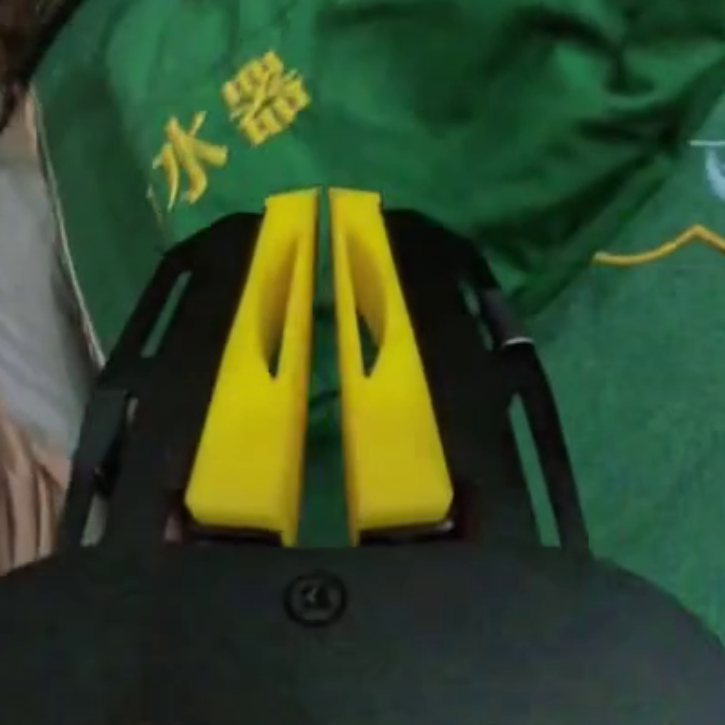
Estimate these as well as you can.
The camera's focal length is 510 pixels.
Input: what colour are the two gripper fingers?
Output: The gripper fingers are yellow.
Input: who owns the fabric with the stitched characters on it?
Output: Can't tell from the photo.
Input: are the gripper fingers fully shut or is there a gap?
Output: They're slightly open, with a narrow gap between them.
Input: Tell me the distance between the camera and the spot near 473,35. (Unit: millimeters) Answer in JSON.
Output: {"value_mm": 227}
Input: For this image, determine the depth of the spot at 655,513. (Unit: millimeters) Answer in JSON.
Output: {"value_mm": 211}
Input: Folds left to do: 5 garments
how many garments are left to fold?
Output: 5 garments
